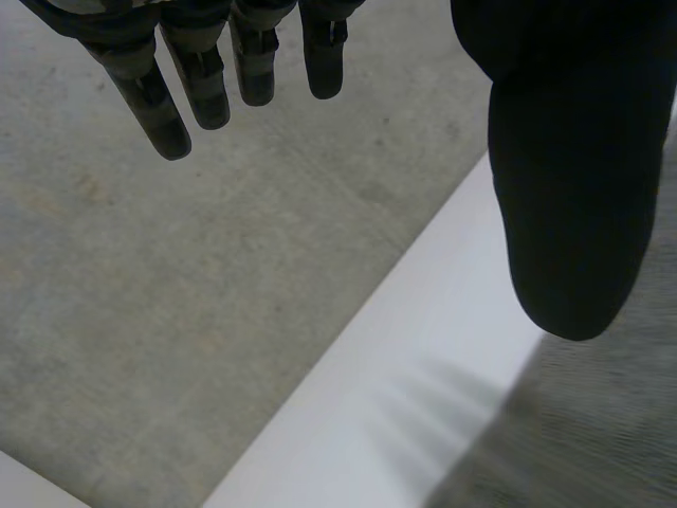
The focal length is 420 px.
Pixel (474, 247) lies at roughly 50.0 centimeters from the camera.
Seen from the camera, pixel (342, 417) lies at a depth of 46.0 centimeters.
The estimated depth of pixel (217, 183) from the camera is 60.5 centimeters.
In this image, the depth of pixel (144, 177) is roughly 57.7 centimeters.
When pixel (388, 174) and pixel (113, 175) are compared by camera distance, the farther is pixel (388, 174).
Relative to the camera, pixel (304, 341) sits at a depth of 64.0 centimeters.
